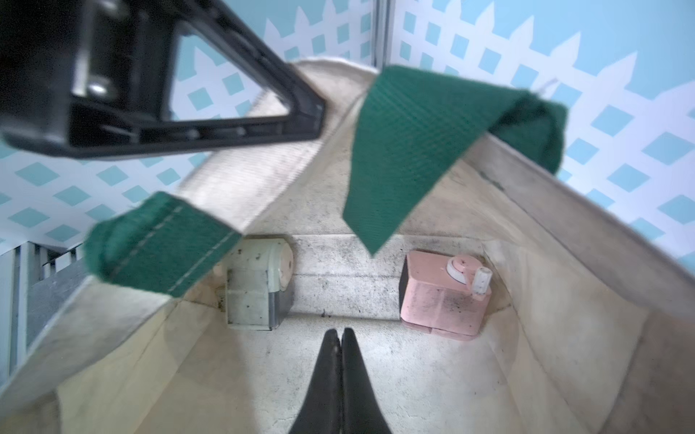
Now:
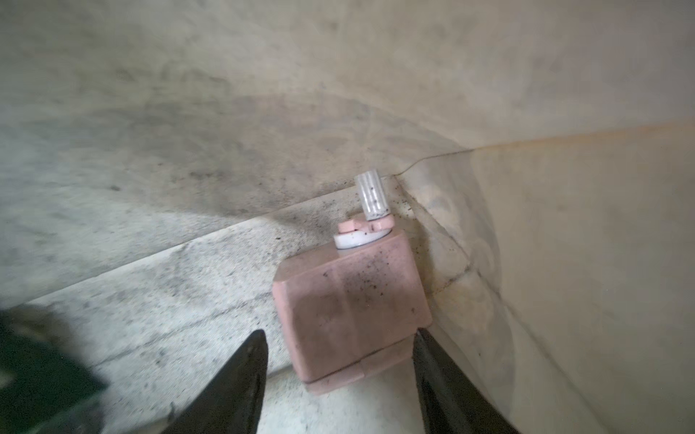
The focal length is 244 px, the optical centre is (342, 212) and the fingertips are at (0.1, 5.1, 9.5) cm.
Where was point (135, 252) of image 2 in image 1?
[342, 230]
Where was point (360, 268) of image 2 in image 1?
[456, 296]
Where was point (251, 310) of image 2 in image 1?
[374, 281]
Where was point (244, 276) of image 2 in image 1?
[377, 262]
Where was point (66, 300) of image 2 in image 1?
[304, 240]
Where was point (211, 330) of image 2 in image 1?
[351, 282]
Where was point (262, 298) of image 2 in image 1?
[381, 277]
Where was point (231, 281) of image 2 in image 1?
[370, 262]
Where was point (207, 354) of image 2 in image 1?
[345, 294]
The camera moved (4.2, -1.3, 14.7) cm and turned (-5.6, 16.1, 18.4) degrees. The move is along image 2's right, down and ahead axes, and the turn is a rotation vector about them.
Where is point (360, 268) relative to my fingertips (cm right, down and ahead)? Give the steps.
Match in image 1: (456, 296)
Lens distortion: small, but non-square pixels can throw off triangulation
Depth by eye ≈ 10.9 cm
Right of the camera ≈ 0.8 cm
Down from the camera ≈ 2.3 cm
Offset = (right, down, depth) - fingertips = (0.8, 2.3, 10.9) - (0.1, 5.1, 9.5) = (0.7, -2.8, 1.4) cm
Between the fingers? no
